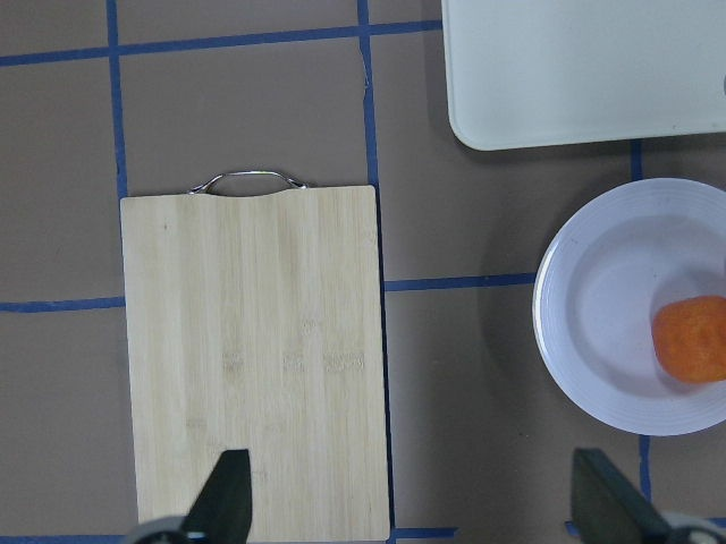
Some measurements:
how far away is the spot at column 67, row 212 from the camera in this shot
The spot at column 67, row 212 lies at roughly 51.2 cm from the camera.
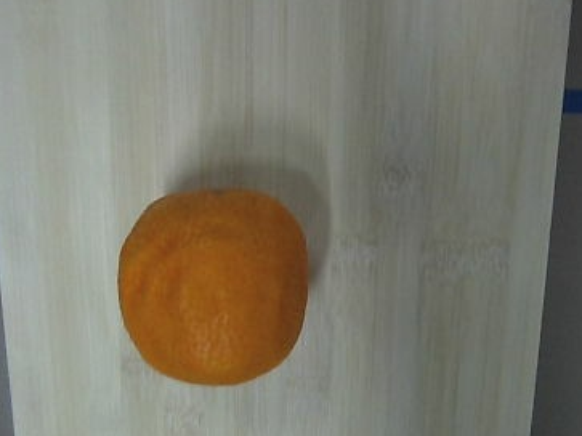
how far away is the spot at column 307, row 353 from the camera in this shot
The spot at column 307, row 353 lies at roughly 30.6 cm from the camera.
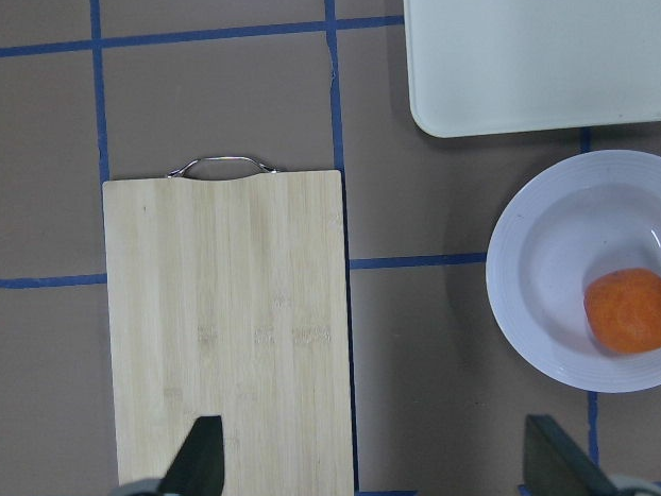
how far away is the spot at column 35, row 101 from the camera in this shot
The spot at column 35, row 101 lies at roughly 51.3 cm from the camera.
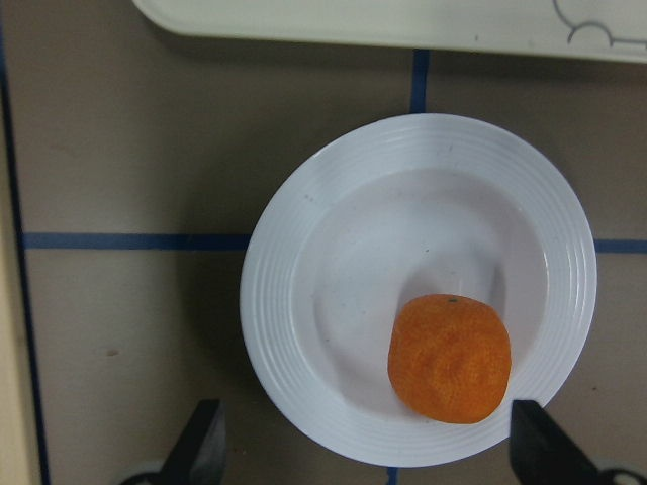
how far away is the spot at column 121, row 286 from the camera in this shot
The spot at column 121, row 286 lies at roughly 33.3 cm from the camera.
